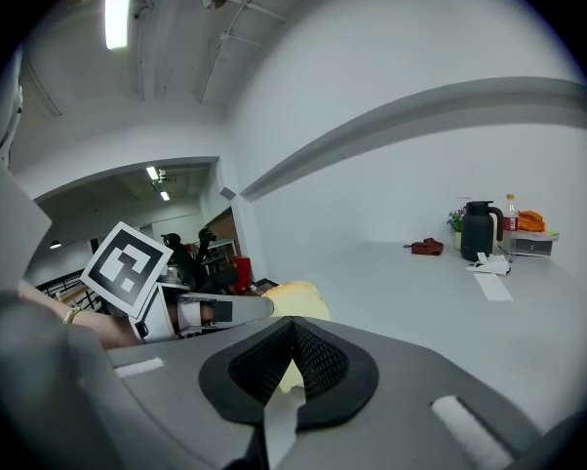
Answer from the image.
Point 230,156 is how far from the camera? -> Seen from the camera, point 230,156 lies at a depth of 1.905 metres.
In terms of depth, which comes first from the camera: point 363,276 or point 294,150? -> Between point 363,276 and point 294,150, the lens is nearest to point 363,276.
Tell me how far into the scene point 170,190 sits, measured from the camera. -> In camera coordinates, point 170,190 has a depth of 4.226 metres.
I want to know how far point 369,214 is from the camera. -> Point 369,214 has a depth from the camera of 0.850 metres.
